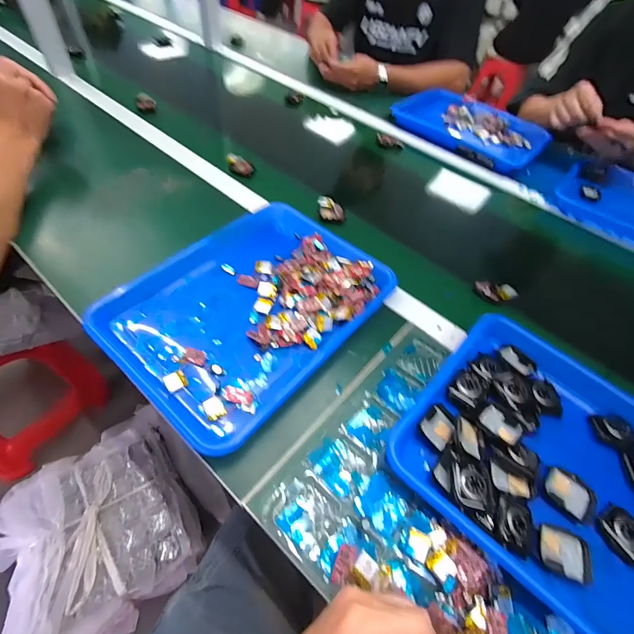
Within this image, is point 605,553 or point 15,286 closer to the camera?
point 605,553

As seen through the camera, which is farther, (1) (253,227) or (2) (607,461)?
(1) (253,227)

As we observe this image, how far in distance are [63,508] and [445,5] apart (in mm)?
1523

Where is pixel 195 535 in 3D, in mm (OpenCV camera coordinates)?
(-258, 461, 742)

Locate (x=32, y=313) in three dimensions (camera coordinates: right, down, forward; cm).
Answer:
(-56.9, -0.7, 70.3)

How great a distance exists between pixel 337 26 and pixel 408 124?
21.55 inches

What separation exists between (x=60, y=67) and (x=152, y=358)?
2.850ft

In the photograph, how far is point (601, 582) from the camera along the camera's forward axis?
293 mm

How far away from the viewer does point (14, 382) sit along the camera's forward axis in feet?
3.679

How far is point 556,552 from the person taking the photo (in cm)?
30.4

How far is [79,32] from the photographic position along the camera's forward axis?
5.284ft

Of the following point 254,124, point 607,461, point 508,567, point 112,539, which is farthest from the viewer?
point 254,124

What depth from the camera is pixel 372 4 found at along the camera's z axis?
1020mm

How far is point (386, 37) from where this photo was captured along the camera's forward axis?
3.458 feet

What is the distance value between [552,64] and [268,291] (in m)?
0.952

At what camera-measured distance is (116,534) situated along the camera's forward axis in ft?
2.336

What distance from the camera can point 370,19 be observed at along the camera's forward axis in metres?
1.045

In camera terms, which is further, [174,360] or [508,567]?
[174,360]

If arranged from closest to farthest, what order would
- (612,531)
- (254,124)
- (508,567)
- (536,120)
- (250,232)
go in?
(508,567) < (612,531) < (250,232) < (536,120) < (254,124)

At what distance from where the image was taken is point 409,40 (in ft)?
3.364

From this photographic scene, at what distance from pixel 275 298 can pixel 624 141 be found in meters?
0.766

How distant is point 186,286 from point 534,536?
0.459m

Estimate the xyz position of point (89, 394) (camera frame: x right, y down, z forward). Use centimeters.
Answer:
(-66.1, 22.6, 102.4)
